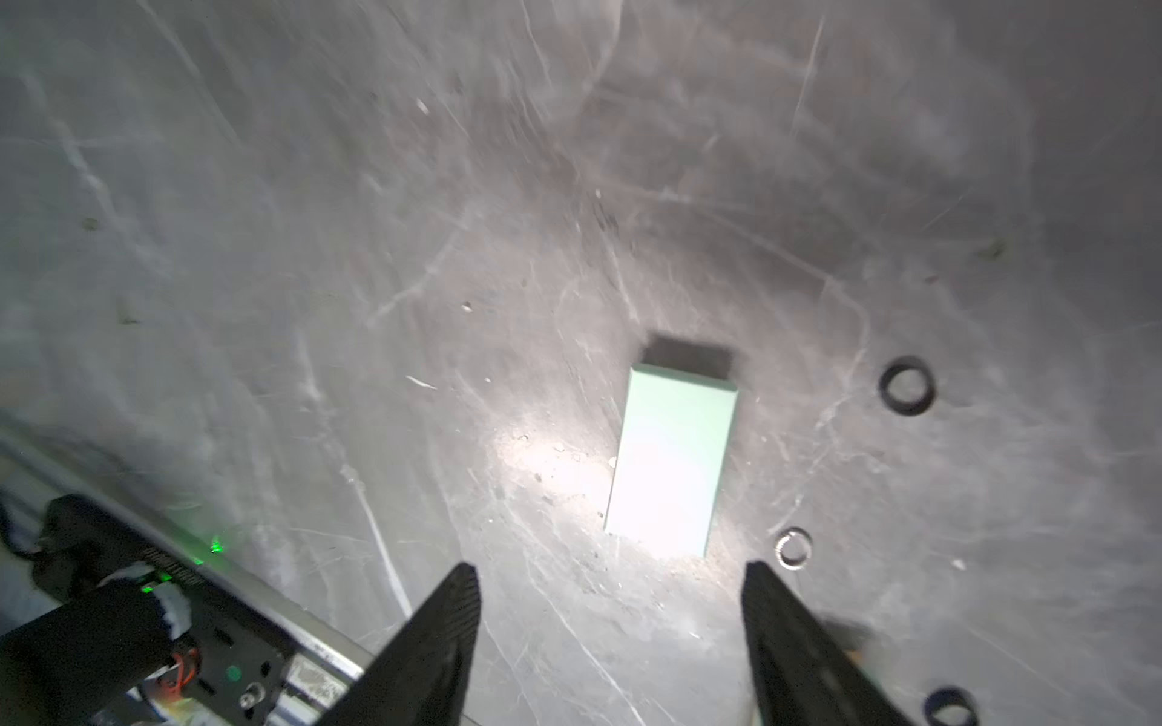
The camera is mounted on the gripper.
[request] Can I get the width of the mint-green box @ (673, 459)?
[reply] 4.9 cm
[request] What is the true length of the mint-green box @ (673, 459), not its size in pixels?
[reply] 8.3 cm
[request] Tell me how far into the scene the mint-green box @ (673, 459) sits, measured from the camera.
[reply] 19.5 cm
